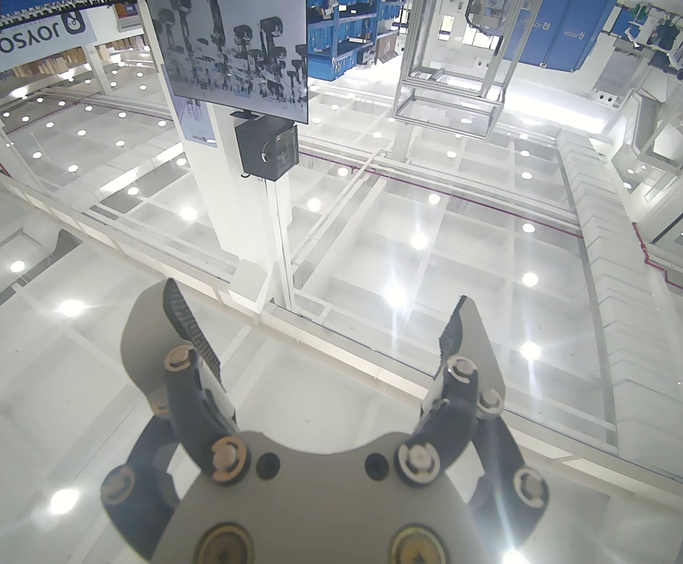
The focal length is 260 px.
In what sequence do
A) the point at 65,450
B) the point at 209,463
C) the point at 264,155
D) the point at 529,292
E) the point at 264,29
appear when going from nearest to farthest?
the point at 209,463 → the point at 264,29 → the point at 264,155 → the point at 65,450 → the point at 529,292

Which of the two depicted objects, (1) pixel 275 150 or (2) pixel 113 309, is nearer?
(1) pixel 275 150

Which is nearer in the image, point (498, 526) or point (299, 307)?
point (498, 526)

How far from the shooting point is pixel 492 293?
11.465 ft

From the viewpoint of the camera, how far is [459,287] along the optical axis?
11.750ft

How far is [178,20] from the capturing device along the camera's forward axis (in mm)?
1209

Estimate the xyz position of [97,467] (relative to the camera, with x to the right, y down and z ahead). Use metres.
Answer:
(-2.412, 1.897, 2.417)

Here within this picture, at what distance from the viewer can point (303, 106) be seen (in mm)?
1277

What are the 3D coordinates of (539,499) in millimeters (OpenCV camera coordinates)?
(54, 56, 60)

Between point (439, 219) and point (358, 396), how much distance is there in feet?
10.044

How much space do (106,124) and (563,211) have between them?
9498 millimetres

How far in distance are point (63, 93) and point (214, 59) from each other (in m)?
7.744

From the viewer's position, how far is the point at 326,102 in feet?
19.672

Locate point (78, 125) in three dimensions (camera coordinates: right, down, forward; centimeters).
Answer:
(-580.8, -365.5, 536.3)

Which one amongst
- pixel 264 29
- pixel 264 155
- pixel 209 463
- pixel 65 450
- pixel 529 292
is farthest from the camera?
pixel 529 292

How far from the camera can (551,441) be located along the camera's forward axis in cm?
208.6

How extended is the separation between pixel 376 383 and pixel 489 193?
12.189 ft

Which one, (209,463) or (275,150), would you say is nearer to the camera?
(209,463)

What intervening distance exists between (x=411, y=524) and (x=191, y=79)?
2.012 metres

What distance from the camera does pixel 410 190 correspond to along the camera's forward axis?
454.5 centimetres

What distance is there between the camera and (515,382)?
274.3 centimetres

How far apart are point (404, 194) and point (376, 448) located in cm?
492.7

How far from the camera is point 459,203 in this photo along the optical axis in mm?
4355
